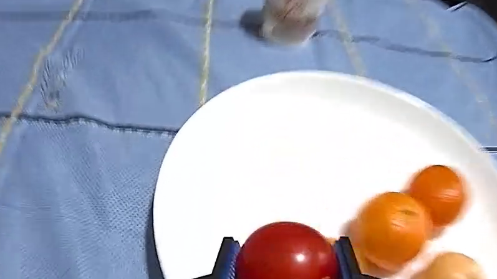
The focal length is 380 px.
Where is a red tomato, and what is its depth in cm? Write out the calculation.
Pixel: (288, 268)
Opposite edges: (236, 271), (338, 271)
Span in pixels = 338 - 236 = 102 px
Physical span ≈ 2.9 cm
Distance = focal length × physical span / span in pixels = 380 × 2.9 / 102 = 10.8 cm
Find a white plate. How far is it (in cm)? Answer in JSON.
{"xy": [226, 142], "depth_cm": 24.7}
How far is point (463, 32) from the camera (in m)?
0.53
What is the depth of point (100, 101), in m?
0.28
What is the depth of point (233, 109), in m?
0.26
